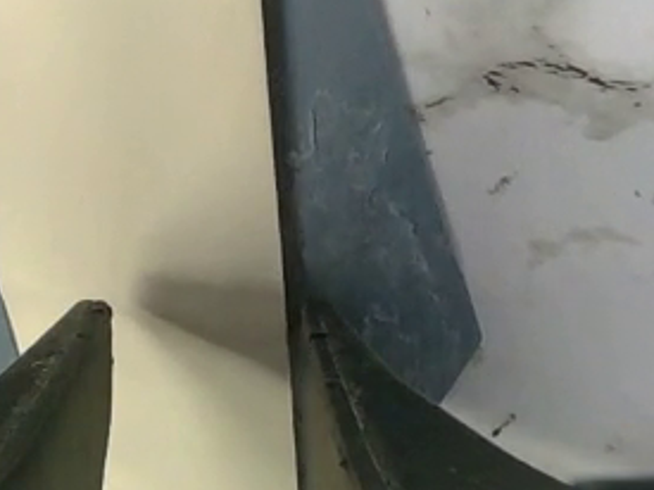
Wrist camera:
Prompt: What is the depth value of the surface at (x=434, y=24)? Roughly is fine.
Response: 12 centimetres.

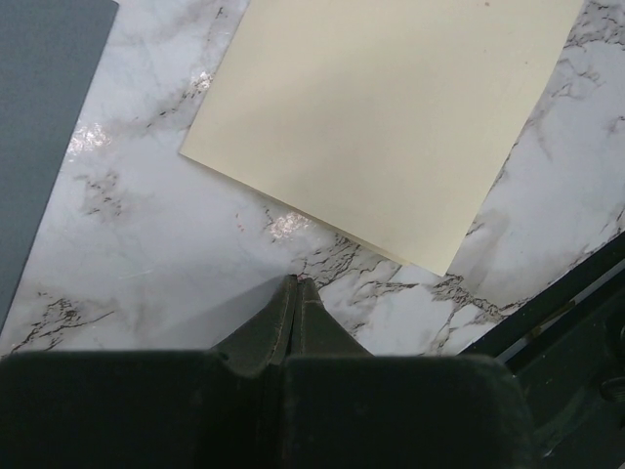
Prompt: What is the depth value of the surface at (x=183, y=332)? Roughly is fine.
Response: 14 centimetres.

